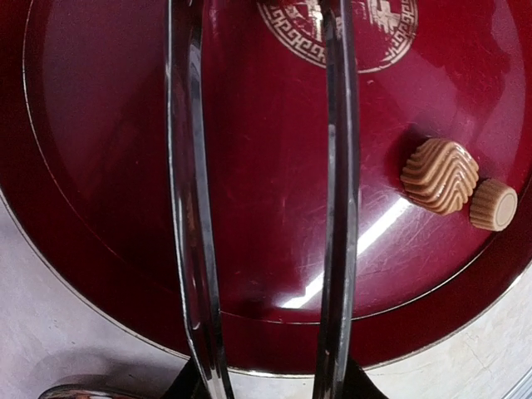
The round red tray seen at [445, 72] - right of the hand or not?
yep
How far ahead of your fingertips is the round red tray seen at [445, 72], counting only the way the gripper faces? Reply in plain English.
Looking down the gripper's axis, the fingertips are behind the round red tray seen at [445, 72] by 5.6 centimetres.
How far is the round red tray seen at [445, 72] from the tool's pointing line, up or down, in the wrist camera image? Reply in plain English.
Aligning the fingers with the round red tray seen at [445, 72], as seen in the wrist camera, takes a vertical move of 9.2 centimetres up.
